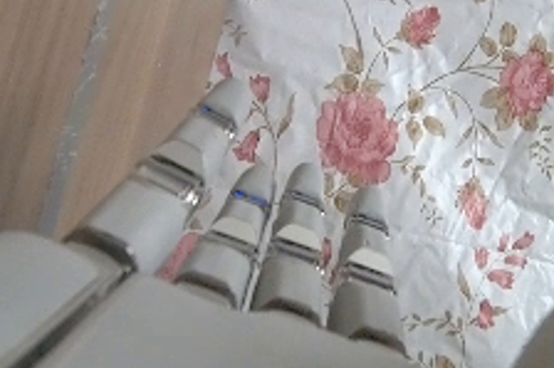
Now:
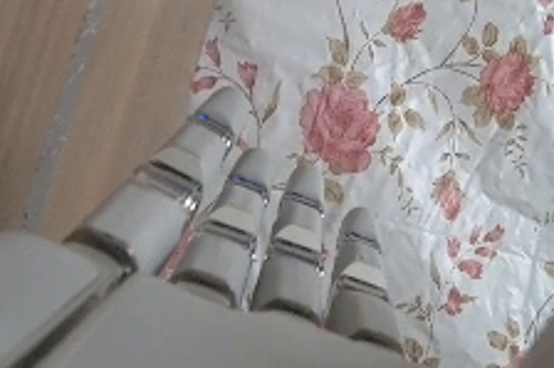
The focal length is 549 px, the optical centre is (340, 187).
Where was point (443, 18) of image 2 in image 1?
[458, 20]
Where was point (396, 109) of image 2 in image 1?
[415, 117]
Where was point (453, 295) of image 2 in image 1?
[484, 307]
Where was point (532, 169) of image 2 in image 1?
out of view
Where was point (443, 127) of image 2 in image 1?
[464, 132]
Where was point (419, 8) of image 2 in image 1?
[433, 12]
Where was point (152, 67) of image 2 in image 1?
[163, 81]
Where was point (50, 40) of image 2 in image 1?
[58, 43]
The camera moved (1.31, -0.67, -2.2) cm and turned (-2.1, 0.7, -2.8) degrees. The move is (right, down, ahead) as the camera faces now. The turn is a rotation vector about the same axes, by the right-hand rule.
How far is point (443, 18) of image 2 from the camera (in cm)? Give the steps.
In image 1: (458, 20)
Lens distortion: small, but non-square pixels can throw off triangulation
Depth by eye ≈ 55.4 cm
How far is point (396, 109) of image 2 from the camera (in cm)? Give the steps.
In image 1: (415, 117)
Lens distortion: small, but non-square pixels can throw off triangulation
Depth by eye ≈ 54.9 cm
